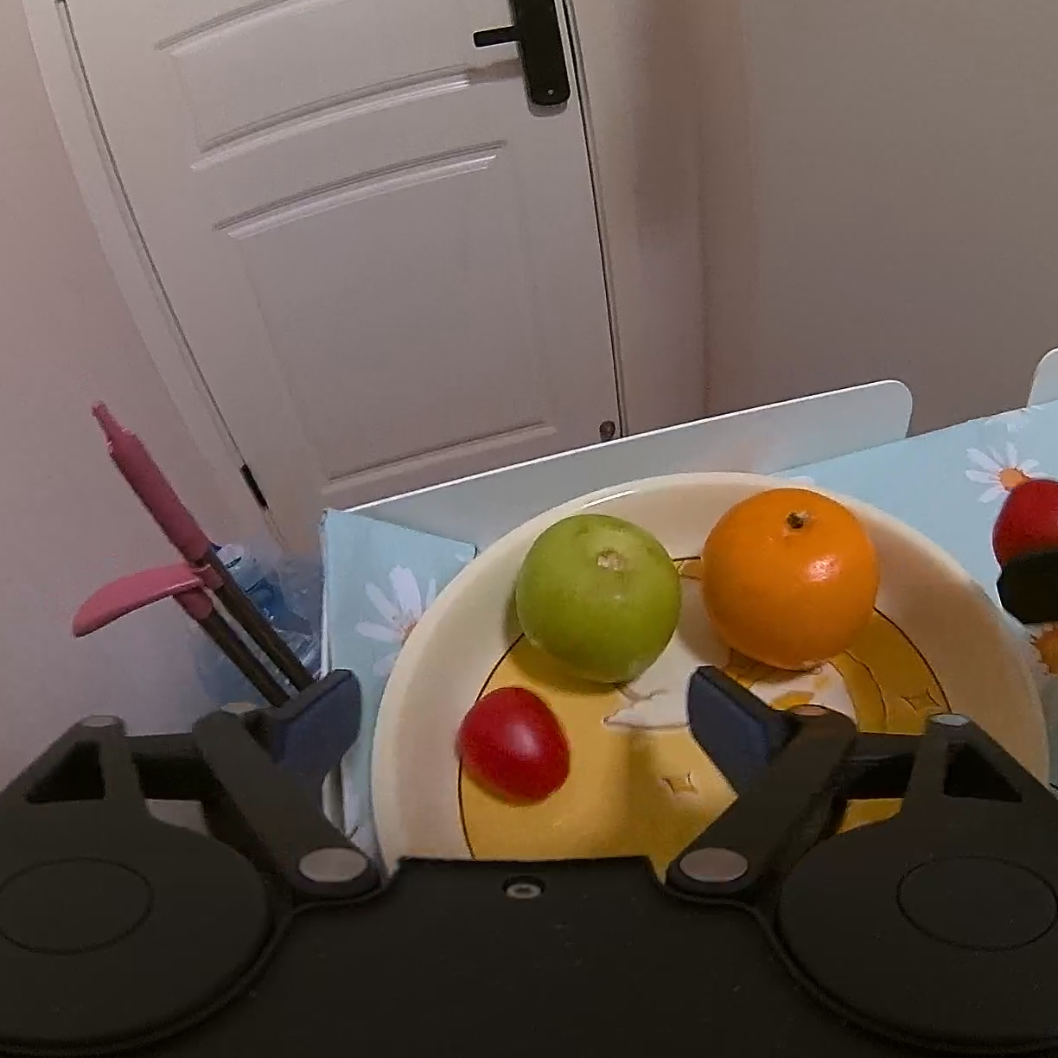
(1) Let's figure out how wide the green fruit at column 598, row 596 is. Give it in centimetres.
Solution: about 5.3 centimetres
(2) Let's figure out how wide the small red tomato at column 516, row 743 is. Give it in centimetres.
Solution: about 3.6 centimetres
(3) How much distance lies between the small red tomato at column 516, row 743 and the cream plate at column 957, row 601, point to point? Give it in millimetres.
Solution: about 153 millimetres
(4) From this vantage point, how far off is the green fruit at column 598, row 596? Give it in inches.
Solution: about 7.3 inches
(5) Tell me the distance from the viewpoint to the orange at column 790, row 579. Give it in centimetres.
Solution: about 18.0 centimetres
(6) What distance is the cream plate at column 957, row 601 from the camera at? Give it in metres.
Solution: about 0.182 metres
